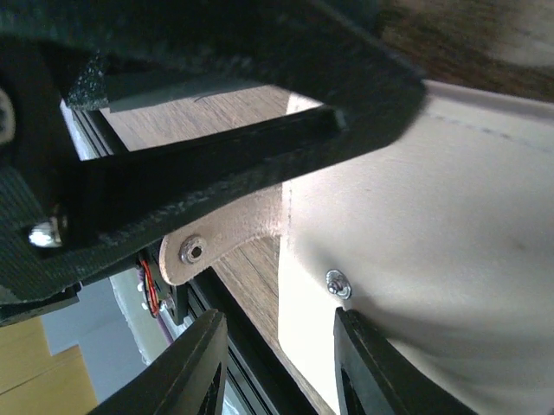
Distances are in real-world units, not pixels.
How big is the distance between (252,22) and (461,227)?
0.195ft

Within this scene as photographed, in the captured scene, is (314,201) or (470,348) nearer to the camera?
(470,348)

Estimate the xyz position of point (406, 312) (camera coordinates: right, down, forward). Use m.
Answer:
(0.036, 0.029, 0.092)

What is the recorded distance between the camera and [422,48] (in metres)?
0.072

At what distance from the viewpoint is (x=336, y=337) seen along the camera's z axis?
10.1cm

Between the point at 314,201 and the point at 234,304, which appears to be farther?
the point at 234,304

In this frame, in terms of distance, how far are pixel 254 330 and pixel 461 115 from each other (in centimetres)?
19.2

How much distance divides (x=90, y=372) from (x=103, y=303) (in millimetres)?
535

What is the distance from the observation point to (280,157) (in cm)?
6.0

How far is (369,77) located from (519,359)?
0.066 metres

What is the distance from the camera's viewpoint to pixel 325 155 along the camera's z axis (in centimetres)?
6.3

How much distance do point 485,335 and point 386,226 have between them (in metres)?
0.032

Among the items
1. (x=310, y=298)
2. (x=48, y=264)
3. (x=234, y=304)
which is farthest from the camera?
(x=234, y=304)

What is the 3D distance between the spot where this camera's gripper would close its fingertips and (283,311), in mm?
56

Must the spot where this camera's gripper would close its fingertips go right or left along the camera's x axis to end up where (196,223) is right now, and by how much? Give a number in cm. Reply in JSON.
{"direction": "left", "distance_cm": 2.4}

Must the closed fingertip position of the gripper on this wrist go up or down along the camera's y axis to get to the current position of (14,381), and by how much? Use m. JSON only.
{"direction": "down", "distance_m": 1.222}

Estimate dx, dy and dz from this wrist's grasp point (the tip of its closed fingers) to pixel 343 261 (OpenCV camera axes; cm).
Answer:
(2.0, -1.8, 1.0)

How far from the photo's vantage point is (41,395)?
2.381m

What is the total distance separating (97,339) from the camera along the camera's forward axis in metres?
2.650

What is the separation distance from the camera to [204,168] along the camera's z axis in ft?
0.194

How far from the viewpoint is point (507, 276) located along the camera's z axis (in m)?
0.067

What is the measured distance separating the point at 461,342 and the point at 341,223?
1.67 inches

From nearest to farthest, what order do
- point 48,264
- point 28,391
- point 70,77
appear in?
1. point 48,264
2. point 70,77
3. point 28,391

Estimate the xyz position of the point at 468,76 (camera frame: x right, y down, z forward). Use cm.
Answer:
(3.8, -2.6, 6.6)

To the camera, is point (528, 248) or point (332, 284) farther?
point (332, 284)

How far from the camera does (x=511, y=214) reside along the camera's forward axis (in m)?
0.062

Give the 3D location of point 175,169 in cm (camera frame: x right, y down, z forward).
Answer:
(-1.8, -0.7, 6.0)
